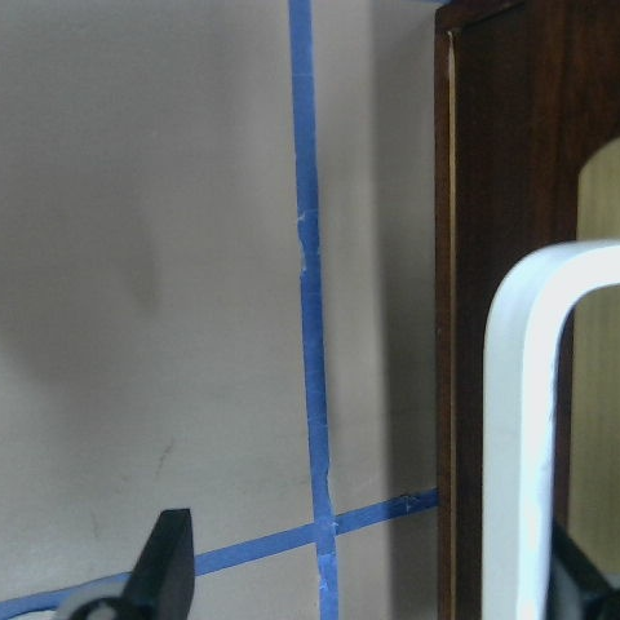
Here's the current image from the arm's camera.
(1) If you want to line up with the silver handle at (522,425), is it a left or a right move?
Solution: right
